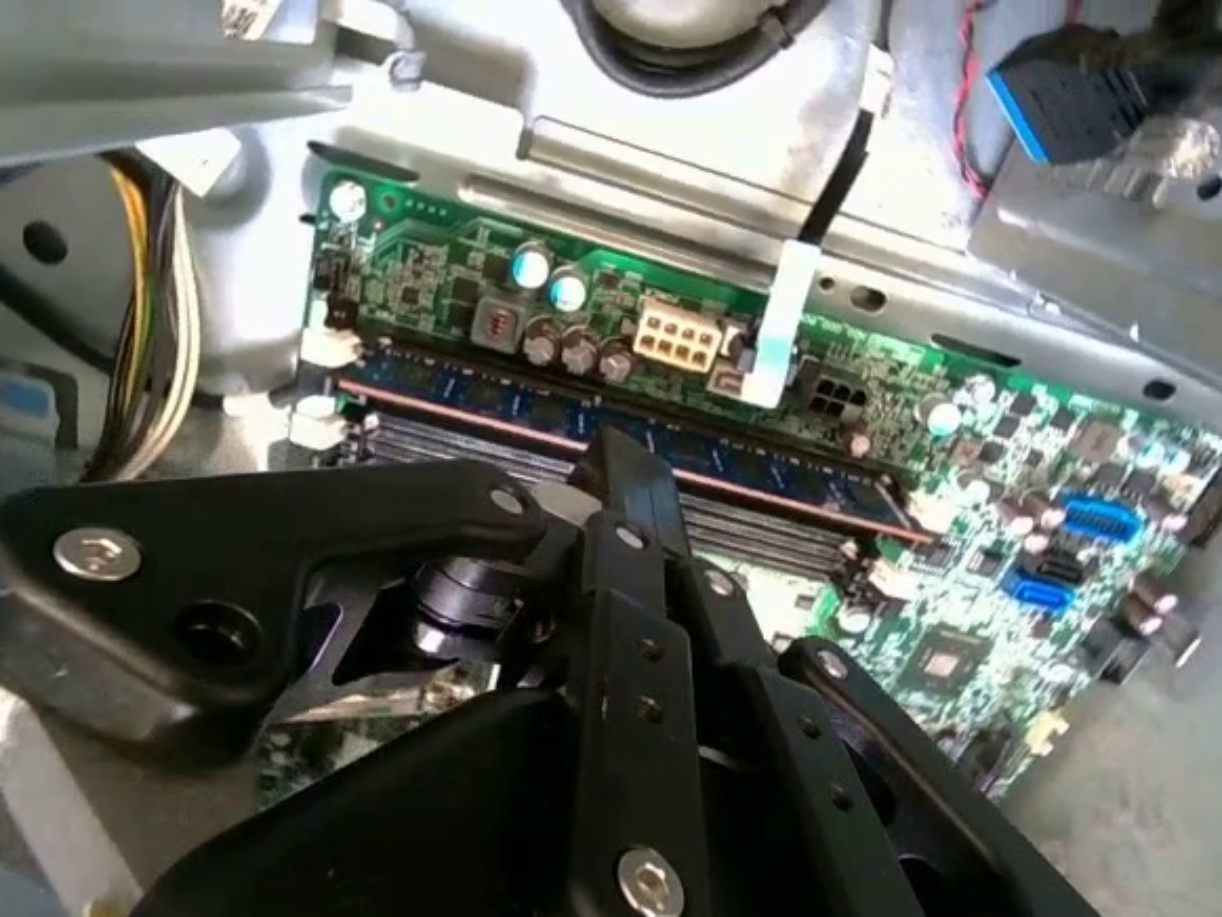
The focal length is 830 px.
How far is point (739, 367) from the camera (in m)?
0.184
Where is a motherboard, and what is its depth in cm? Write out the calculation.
Pixel: (958, 516)
Edges: (308, 360), (1196, 641)
Apparent size = sqrt((1196 - 308)^2 + (641 - 360)^2) = 931 px
Real size ≈ 24.1 cm
Depth = focal length * real size / apparent size = 830 * 24.1 / 931 = 21.5 cm
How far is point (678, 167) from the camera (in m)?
0.195
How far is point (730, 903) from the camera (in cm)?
7.2
